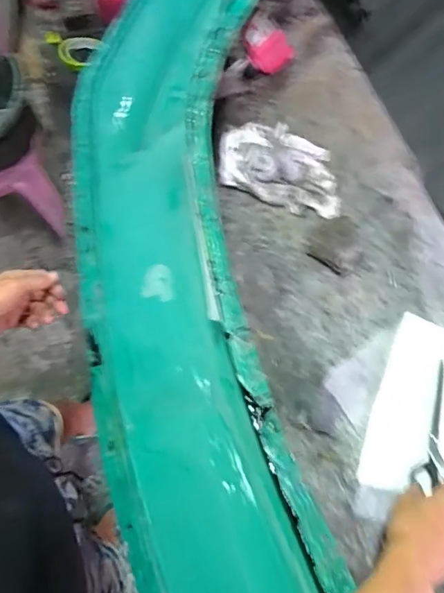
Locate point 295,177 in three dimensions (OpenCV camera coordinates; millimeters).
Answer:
(139, -227, 841)

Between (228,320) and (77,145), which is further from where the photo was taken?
(77,145)

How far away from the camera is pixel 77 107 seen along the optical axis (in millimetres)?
835

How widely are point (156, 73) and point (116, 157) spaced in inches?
7.45

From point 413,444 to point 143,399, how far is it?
39.0cm

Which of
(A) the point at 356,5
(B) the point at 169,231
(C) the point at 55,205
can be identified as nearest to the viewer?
(B) the point at 169,231

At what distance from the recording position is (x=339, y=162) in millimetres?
907

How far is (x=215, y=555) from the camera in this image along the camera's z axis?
0.600m

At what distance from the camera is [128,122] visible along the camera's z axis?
33.02 inches

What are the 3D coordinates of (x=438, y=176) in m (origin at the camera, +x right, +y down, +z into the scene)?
(0.690, -0.391, 1.424)

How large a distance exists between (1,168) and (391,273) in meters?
1.092

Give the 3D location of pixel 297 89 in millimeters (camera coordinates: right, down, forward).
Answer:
(165, -453, 960)

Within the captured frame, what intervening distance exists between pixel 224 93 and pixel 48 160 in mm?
584

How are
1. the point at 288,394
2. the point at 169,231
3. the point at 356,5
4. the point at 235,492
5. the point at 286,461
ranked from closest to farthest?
the point at 286,461 → the point at 235,492 → the point at 288,394 → the point at 169,231 → the point at 356,5

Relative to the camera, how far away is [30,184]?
1311 millimetres

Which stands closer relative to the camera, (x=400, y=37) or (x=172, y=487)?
(x=172, y=487)

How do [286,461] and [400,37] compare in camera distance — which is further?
[400,37]

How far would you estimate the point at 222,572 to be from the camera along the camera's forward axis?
0.590 m

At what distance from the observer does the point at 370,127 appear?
930 millimetres

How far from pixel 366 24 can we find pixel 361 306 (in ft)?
3.953

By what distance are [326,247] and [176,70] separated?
0.441 metres

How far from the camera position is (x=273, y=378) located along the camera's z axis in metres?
0.709

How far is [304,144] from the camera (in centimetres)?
87.4
